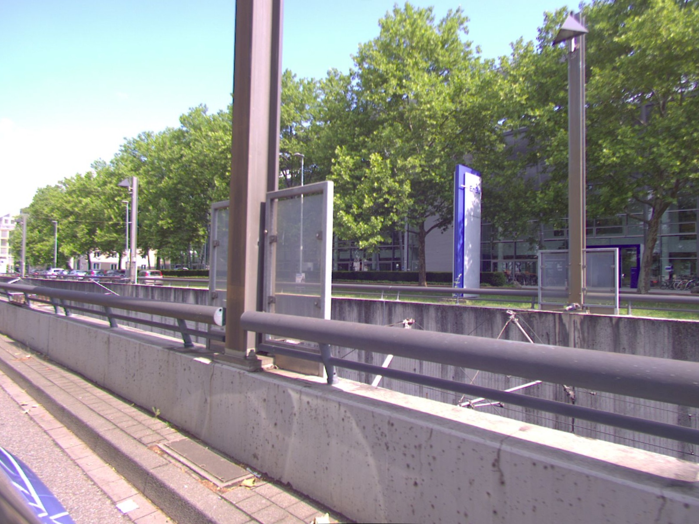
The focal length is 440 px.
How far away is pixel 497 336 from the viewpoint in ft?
32.4

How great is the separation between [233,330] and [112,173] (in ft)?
158

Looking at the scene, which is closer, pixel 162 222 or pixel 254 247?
pixel 254 247

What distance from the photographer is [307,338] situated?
47.9 ft

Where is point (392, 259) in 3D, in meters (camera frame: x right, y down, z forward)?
(0.25, -0.01, 2.52)

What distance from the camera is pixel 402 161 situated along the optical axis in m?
2.39

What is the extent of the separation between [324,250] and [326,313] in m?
11.4

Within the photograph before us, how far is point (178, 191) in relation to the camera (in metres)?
45.3

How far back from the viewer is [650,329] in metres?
7.76

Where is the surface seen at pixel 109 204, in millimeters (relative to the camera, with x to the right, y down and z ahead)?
(-29833, -6964, 55661)

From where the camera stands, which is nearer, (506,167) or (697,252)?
(506,167)

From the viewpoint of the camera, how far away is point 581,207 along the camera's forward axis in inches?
779

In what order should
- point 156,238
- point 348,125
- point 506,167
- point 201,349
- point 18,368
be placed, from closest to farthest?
point 348,125, point 18,368, point 201,349, point 506,167, point 156,238

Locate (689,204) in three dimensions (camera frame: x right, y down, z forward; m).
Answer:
(15.09, -2.47, 18.67)

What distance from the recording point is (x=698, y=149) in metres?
14.3

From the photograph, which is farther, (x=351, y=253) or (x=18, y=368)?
(x=18, y=368)

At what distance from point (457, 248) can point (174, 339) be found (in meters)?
21.5

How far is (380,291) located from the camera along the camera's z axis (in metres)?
2.57

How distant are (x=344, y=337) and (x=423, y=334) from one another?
2920mm

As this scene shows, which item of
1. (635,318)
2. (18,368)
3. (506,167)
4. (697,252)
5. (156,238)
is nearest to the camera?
(18,368)

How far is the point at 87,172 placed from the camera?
224ft

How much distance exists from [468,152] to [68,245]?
253 ft

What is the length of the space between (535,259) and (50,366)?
54.5 metres
